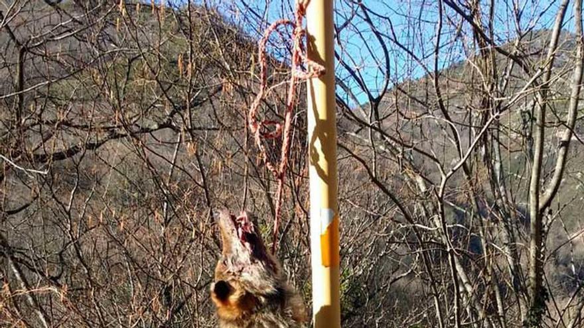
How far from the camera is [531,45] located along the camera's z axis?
4113 mm

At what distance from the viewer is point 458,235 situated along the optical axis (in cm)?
521

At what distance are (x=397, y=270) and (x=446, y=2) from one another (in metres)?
3.79

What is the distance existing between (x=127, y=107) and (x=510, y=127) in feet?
9.33

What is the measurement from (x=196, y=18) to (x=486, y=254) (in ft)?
8.23

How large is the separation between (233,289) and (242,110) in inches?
123

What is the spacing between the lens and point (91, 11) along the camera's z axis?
16.0ft

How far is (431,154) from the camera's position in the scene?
423 centimetres

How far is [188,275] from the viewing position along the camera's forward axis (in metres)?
5.10

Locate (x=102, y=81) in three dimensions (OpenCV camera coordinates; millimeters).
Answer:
(-1285, -563, 4504)

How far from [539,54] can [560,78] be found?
30 cm

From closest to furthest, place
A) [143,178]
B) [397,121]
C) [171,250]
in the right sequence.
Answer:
[397,121], [171,250], [143,178]

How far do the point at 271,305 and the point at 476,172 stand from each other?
11.6ft

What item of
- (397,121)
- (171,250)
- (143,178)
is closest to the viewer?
(397,121)

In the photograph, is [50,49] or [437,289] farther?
[50,49]

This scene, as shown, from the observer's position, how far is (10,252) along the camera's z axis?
5074mm

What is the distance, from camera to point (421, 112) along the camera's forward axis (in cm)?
434

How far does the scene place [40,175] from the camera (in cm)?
501

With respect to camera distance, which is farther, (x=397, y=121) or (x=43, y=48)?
(x=43, y=48)

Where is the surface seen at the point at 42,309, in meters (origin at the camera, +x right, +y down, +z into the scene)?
(-1.83, 1.07, 4.87)

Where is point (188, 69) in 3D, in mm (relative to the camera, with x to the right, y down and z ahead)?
(-650, -589, 4152)

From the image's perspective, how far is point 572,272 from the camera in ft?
16.9

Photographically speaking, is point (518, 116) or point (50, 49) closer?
point (518, 116)
